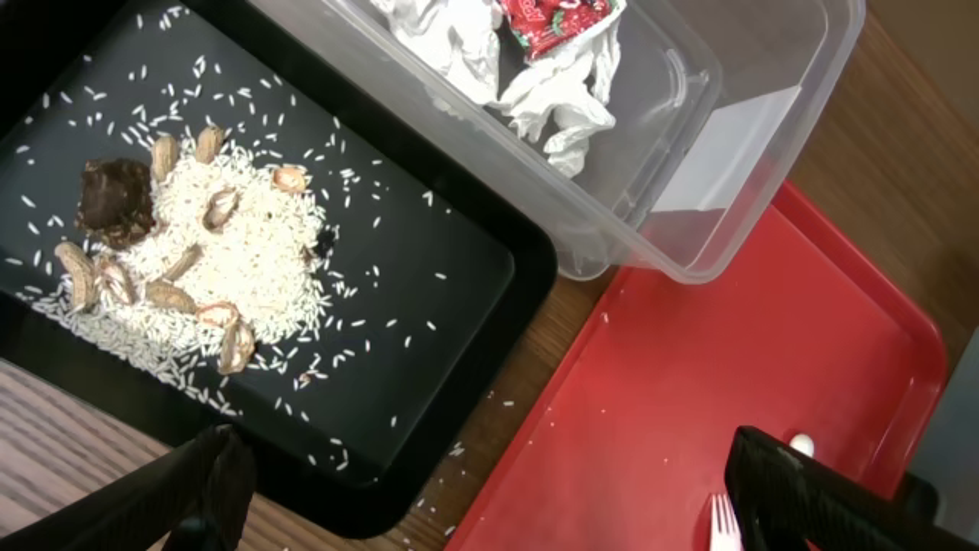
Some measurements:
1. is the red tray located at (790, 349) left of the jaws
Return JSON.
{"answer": false}
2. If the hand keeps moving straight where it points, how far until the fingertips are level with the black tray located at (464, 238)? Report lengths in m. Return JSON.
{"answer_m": 0.207}
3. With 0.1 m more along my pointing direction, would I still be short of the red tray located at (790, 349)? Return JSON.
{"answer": true}
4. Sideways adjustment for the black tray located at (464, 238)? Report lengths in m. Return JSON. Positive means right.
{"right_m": -0.015}
